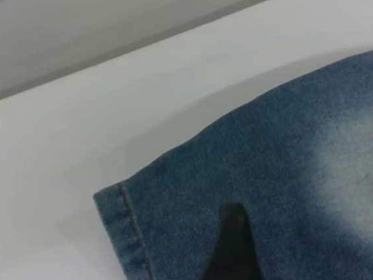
The surface at (86, 89) sits 0.300 m from the camera.
As the crow flies, the surface at (31, 69) to the surface at (86, 89) is 0.053 m.
The distance from the camera to the surface at (247, 38) is 0.317 m.
Comparing how far the surface at (31, 69) and the surface at (39, 251) are from the camera, the farther is the surface at (31, 69).
distance from the surface at (9, 61) to the surface at (247, 38) is roughly 0.189 m
The camera's distance to the surface at (187, 54) comes out to 0.311 m.
Looking through the camera, the surface at (9, 61) is about 0.322 m away.
